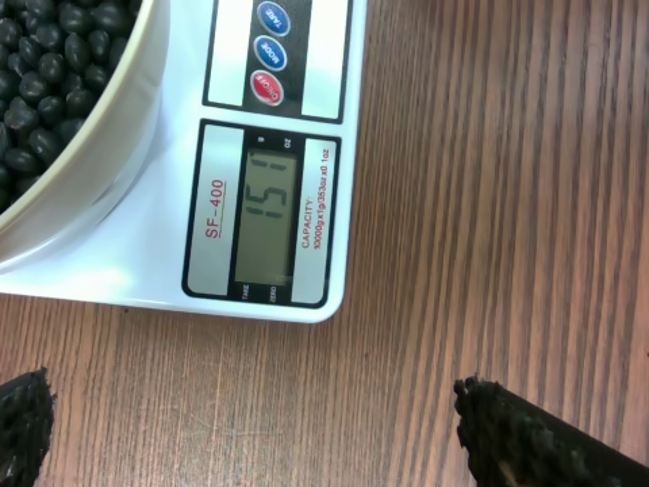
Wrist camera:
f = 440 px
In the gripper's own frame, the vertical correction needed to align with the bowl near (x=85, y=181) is 4.0 centimetres up.
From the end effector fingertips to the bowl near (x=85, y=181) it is 6.4 centimetres.
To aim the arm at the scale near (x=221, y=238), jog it 1.7 centimetres to the left and 0.1 centimetres up.
